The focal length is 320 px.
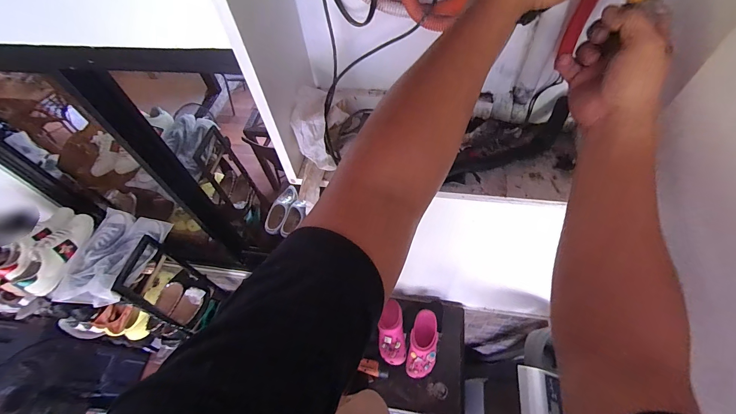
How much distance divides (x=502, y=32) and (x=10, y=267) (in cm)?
146.7

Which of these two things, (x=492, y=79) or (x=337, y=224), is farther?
(x=492, y=79)

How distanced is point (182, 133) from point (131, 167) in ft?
0.771

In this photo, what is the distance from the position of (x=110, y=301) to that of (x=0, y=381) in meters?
0.921

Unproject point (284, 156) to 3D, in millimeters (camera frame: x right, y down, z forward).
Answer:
(-138, -83, 532)

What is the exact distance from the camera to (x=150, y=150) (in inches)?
40.49

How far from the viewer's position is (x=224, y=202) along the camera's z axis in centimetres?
162.9

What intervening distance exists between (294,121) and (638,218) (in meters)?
0.456

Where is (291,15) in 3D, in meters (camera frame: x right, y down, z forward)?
(-0.120, -0.302, 0.509)

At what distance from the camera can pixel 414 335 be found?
1285 millimetres

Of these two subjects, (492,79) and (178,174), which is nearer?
(492,79)

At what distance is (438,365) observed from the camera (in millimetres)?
1314

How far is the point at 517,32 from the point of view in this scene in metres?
0.491

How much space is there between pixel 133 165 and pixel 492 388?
6.436 ft

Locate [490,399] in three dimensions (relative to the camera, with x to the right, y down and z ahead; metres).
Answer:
(0.635, 0.998, 1.676)

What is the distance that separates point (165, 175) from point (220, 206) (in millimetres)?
489

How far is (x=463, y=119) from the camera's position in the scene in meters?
0.301

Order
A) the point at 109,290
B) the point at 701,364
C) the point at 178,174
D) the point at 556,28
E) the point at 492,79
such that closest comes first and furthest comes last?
the point at 701,364, the point at 556,28, the point at 492,79, the point at 109,290, the point at 178,174

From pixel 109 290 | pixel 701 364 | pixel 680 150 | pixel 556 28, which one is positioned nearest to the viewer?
pixel 701 364

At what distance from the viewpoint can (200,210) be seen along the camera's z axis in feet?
5.178

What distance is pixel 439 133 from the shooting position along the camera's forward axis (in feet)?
0.913

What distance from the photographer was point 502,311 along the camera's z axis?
1.466 metres
